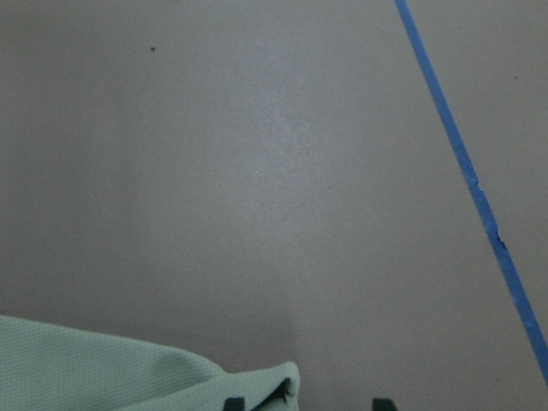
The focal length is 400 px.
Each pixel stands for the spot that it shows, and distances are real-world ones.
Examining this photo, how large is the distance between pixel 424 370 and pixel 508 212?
0.128 m

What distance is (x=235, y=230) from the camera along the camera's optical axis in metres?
0.252

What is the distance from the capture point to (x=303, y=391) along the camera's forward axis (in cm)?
21.9

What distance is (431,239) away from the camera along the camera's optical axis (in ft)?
0.865

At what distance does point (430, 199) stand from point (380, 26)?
0.162 metres

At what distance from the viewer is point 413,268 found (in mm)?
254

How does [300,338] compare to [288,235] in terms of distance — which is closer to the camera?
[300,338]

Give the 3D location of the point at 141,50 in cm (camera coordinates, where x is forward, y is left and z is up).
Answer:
(30.4, 10.2, 11.8)

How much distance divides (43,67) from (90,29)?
48 millimetres

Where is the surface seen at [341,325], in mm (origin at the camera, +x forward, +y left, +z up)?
(236, -39, -72)

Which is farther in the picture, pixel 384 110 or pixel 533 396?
pixel 384 110

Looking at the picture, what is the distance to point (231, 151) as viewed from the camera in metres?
0.275

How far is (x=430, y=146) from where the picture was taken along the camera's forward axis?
0.294 m

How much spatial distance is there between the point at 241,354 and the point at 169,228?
0.088 metres

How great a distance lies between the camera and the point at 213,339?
0.225 meters

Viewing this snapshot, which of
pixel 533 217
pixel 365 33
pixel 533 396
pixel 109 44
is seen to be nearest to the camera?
pixel 533 396

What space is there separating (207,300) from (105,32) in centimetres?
22.4

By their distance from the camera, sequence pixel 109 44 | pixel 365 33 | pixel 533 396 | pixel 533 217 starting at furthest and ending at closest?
pixel 365 33
pixel 109 44
pixel 533 217
pixel 533 396

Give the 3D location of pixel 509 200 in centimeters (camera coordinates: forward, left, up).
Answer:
(28.1, -16.7, 0.2)

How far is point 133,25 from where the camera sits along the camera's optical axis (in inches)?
12.34

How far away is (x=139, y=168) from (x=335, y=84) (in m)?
0.160

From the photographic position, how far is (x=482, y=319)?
24.5cm

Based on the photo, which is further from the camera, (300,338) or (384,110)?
(384,110)
